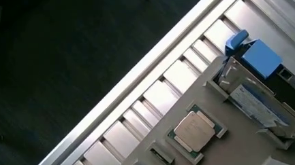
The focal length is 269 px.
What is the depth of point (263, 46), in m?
0.21
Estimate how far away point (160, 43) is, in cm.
37.5
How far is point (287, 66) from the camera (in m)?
0.36
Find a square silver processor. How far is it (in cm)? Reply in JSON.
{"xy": [195, 129], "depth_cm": 34.8}
